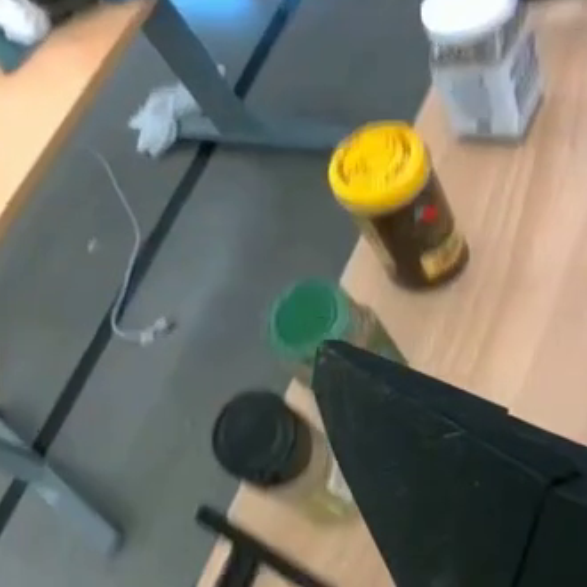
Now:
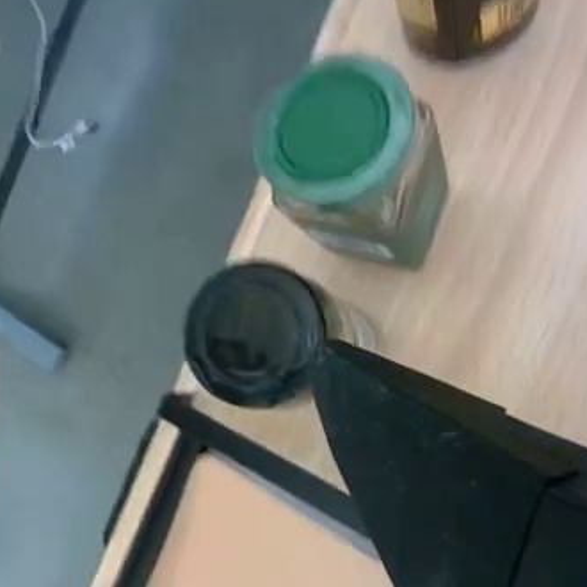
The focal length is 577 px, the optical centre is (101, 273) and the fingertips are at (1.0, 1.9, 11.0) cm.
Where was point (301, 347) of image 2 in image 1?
[282, 443]
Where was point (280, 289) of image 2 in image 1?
[269, 403]
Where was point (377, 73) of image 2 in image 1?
[332, 288]
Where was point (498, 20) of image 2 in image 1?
[435, 267]
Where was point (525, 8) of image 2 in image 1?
[454, 260]
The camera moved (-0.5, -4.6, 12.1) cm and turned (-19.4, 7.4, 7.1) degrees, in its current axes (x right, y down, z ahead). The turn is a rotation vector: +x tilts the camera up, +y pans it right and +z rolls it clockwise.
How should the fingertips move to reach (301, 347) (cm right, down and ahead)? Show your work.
In image 1: (282, 443)
Lens distortion: small
Corrected for the turn = (282, 443) rotated by (19.4, -7.4, -7.1) degrees = (204, 224)
Disparity in y = 224 - 347 = -123 px
Pixels from centre = 224 - 273 = -49 px
Depth = (focal length * move down - pixels from centre * move ahead) / disparity = (577 * (-4.6) - (-49) * 12.1) / (-123) = (-2654.2 - (-592.9)) / (-123) = -2061.3 / (-123) = 16.8 cm
Right of the camera = (x - centre x) * depth / focal length = (301 - 101) * 16.8 / 577 = 5.8 cm
Down from the camera = (y - centre y) * depth / focal length = (347 - 273) * 16.8 / 577 = 2.2 cm
Offset = (right, down, depth) - fingertips = (5.8, 2.2, 16.8) - (1.0, 1.9, 11.0) = (4.8, 0.3, 5.8) cm
Between the fingers? no
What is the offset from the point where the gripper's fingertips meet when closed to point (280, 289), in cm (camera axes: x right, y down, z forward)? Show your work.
In image 1: (269, 403)
Lens distortion: small
Corrected for the turn = (269, 403) rotated by (19.4, -7.4, -7.1) degrees = (191, 188)
Disparity in y = 188 - 289 = -101 px
Pixels from centre = 188 - 273 = -85 px
Depth = (focal length * move down - pixels from centre * move ahead) / disparity = (577 * (-4.6) - (-85) * 12.1) / (-101) = (-2654.2 - (-1028.5)) / (-101) = -1625.7 / (-101) = 16.1 cm
Right of the camera = (x - centre x) * depth / focal length = (280 - 101) * 16.1 / 577 = 5.0 cm
Down from the camera = (y - centre y) * depth / focal length = (289 - 273) * 16.1 / 577 = 0.4 cm
Offset = (right, down, depth) - fingertips = (5.0, 0.4, 16.1) - (1.0, 1.9, 11.0) = (4.0, -1.5, 5.1) cm
Between the fingers? no
